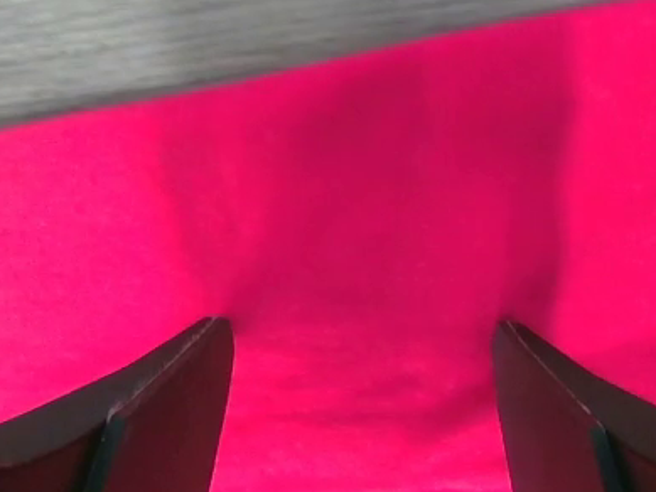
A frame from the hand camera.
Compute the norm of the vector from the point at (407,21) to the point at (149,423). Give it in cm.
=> 8.5
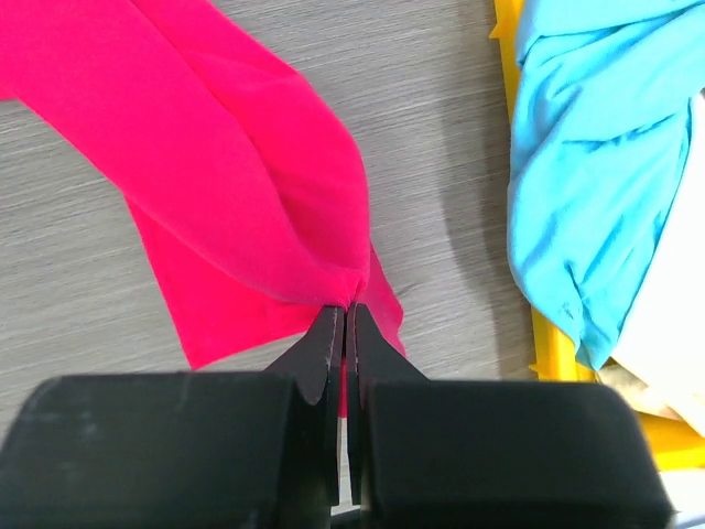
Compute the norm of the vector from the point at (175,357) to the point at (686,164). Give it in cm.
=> 35.2
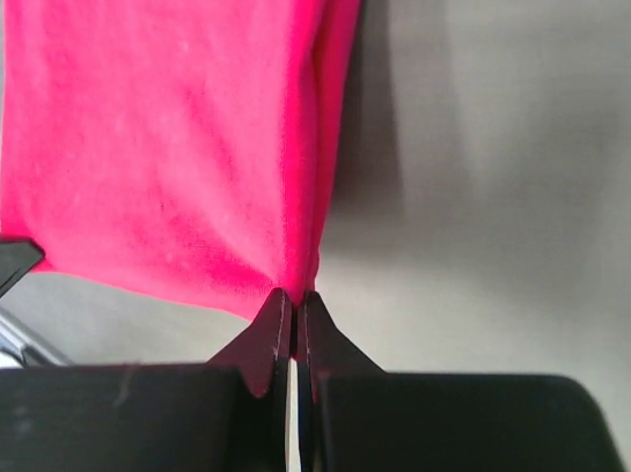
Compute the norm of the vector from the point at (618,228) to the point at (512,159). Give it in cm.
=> 3.3
